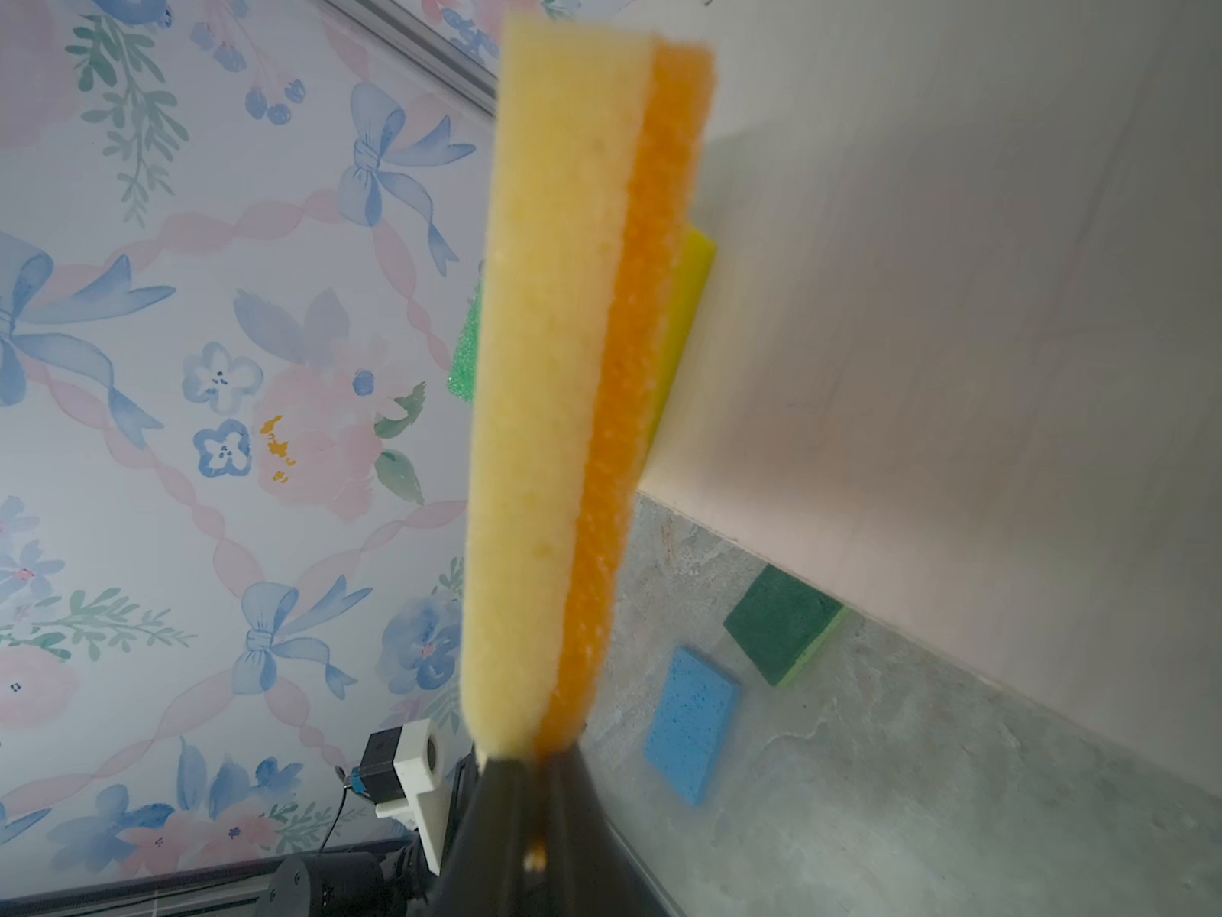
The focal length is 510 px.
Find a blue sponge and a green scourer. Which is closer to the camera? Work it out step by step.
Blue sponge: pixel (698, 701), depth ≈ 51.8 cm
Green scourer: pixel (784, 616), depth ≈ 45.9 cm
Comparison: 45.9 < 51.8
Answer: green scourer
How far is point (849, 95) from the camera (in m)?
0.144
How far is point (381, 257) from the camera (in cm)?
62.3
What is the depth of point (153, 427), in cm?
53.0
